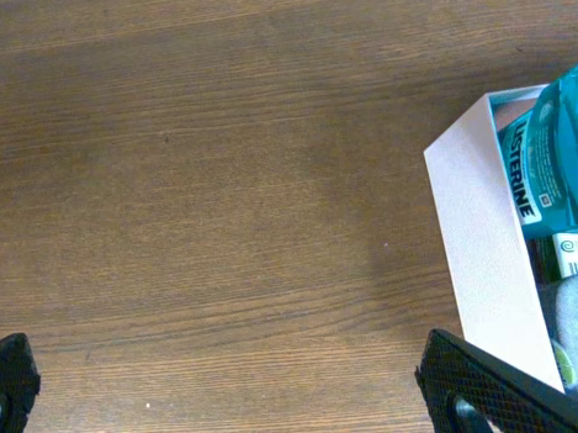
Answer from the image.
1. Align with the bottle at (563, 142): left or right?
Right.
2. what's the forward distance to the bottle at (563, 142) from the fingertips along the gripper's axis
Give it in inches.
4.1in.
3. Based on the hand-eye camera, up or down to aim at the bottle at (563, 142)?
Up.
